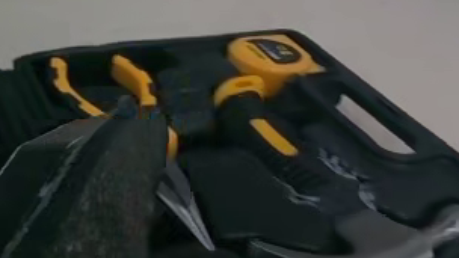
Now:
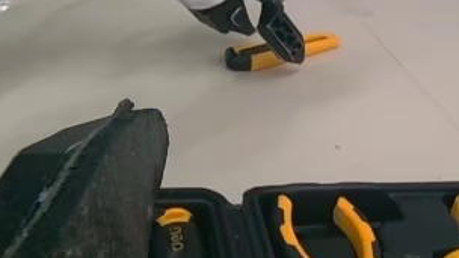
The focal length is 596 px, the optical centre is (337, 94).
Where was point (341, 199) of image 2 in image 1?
[116, 56]
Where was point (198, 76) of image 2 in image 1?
out of view
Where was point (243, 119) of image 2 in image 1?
[14, 12]
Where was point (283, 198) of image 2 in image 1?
[55, 59]
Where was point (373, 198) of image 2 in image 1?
[149, 52]
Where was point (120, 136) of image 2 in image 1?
on the gripper
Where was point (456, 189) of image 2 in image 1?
[229, 38]
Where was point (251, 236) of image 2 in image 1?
[24, 91]
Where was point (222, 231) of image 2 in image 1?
out of view
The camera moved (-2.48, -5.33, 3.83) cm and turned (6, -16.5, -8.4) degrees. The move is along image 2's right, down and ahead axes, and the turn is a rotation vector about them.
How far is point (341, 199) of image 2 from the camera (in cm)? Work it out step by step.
In image 1: (116, 56)
Lens distortion: small
With the camera's turn undone = (116, 56) rotated by (-6, 16.5, 8.4) degrees = (300, 101)
Shift in y = 101 - 199 = -98 px
Pixels from centre = 101 - 94 = 7 px
Depth = (focal length * move down - pixels from centre * move ahead) / shift = (596 * (-5.33) - 7 * 3.83) / (-98) = (-3176.68 - 26.81) / (-98) = -3203.49 / (-98) = 32.7 cm
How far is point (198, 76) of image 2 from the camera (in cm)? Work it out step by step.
In image 1: out of view, so can't triangulate
Depth ~ 48.0 cm
